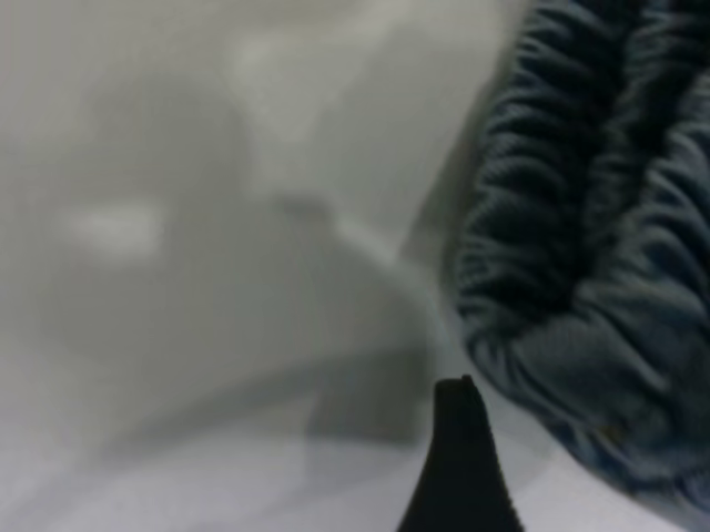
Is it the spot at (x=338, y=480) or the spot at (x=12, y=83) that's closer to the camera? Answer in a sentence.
Pretty sure it's the spot at (x=12, y=83).
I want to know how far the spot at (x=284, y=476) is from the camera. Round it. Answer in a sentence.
I'd say 13cm.
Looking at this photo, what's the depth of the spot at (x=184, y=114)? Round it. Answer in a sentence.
I'd say 11cm.
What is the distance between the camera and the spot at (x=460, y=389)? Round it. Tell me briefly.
Around 12cm.
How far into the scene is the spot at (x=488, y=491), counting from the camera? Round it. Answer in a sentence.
I'd say 9cm.
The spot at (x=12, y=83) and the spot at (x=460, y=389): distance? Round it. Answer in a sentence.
My estimate is 9cm.
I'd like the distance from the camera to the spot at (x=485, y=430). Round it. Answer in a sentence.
That's 11cm.
